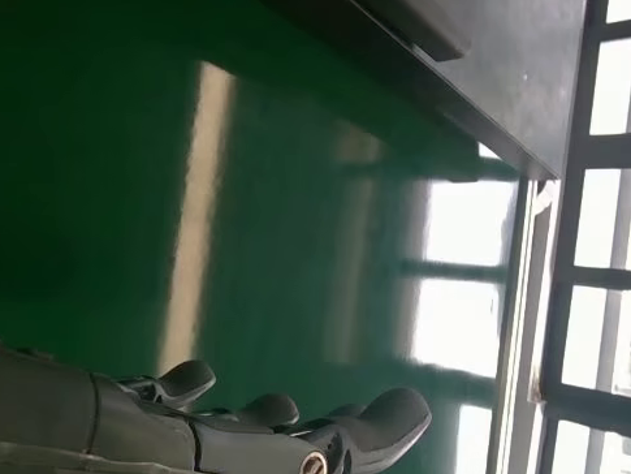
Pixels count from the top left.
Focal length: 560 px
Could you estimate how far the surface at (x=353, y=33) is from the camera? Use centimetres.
About 39.1 cm.
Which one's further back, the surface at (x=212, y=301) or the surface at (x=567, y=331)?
The surface at (x=567, y=331).
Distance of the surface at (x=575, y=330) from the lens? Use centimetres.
About 250.0 cm.
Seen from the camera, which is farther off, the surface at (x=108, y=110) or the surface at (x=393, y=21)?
The surface at (x=393, y=21).
